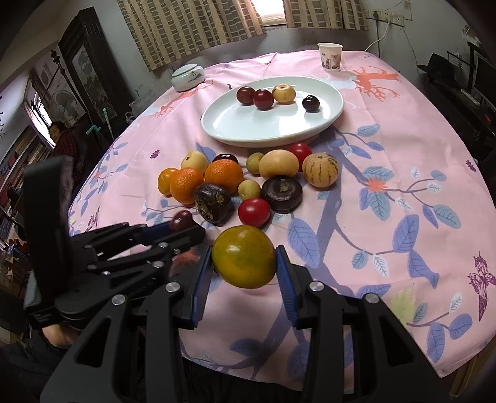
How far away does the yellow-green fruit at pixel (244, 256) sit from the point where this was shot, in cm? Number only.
10.2

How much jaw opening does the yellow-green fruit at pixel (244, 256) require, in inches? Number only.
1.5

